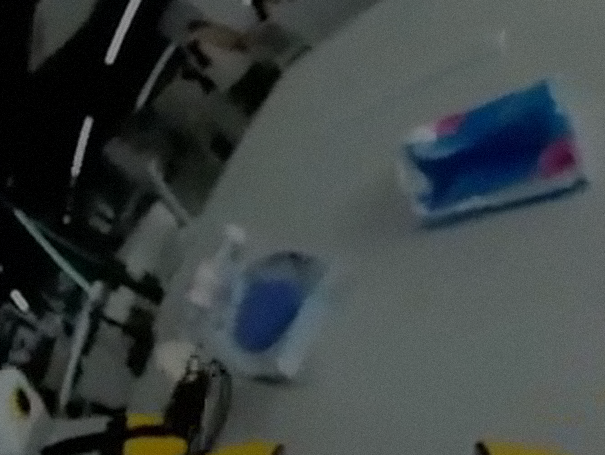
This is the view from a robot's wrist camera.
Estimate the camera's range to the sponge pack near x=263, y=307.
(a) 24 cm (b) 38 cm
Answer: b
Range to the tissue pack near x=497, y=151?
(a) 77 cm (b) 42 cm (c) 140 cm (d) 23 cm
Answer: d
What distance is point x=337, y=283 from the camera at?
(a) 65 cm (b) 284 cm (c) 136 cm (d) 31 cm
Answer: d
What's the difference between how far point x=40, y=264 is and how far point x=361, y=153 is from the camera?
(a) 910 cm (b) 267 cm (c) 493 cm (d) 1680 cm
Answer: b
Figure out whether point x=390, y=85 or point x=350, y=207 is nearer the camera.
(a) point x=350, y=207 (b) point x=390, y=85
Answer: a
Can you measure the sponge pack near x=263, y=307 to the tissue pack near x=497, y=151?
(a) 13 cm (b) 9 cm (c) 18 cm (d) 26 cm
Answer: d
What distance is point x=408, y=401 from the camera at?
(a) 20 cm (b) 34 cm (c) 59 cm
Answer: a
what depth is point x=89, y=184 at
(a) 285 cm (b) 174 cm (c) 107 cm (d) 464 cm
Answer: d
